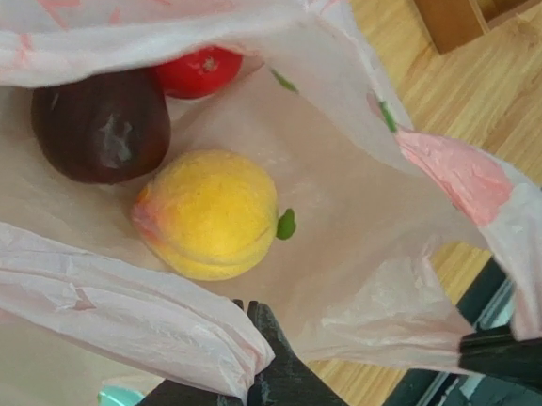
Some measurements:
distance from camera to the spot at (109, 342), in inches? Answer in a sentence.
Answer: In this image, the depth of the spot at (109, 342) is roughly 4.1 inches.
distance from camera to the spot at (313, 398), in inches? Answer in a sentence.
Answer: In this image, the depth of the spot at (313, 398) is roughly 3.4 inches.
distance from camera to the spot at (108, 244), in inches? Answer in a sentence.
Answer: In this image, the depth of the spot at (108, 244) is roughly 14.1 inches.
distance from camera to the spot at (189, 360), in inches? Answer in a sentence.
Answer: In this image, the depth of the spot at (189, 360) is roughly 4.0 inches.
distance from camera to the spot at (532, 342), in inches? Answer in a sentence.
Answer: In this image, the depth of the spot at (532, 342) is roughly 10.3 inches.
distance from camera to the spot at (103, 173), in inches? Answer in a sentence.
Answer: In this image, the depth of the spot at (103, 173) is roughly 12.9 inches.
